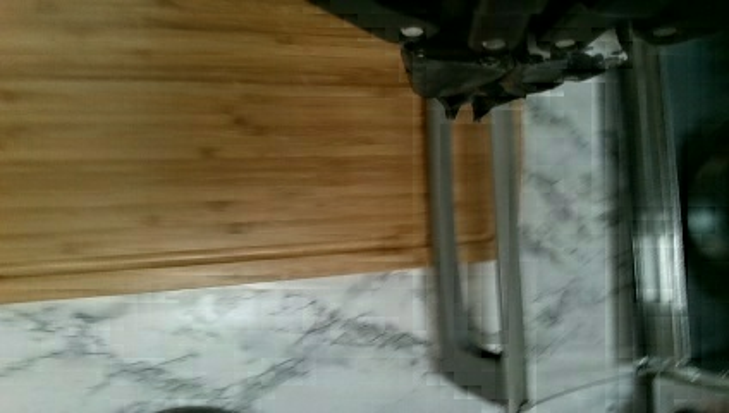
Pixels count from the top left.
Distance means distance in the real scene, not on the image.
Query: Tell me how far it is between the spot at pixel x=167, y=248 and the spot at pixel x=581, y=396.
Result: Going straight from the spot at pixel x=167, y=248 to the spot at pixel x=581, y=396 covers 34.4 cm.
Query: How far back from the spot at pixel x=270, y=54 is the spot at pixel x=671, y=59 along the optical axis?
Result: Taking the spot at pixel x=270, y=54 as the reference, the spot at pixel x=671, y=59 is farther away by 6.9 cm.
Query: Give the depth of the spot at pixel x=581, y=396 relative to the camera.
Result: The spot at pixel x=581, y=396 appears at a camera distance of 43.7 cm.
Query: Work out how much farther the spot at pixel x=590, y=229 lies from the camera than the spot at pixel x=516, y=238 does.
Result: The distance from the camera to the spot at pixel x=590, y=229 exceeds that to the spot at pixel x=516, y=238 by 10.4 cm.
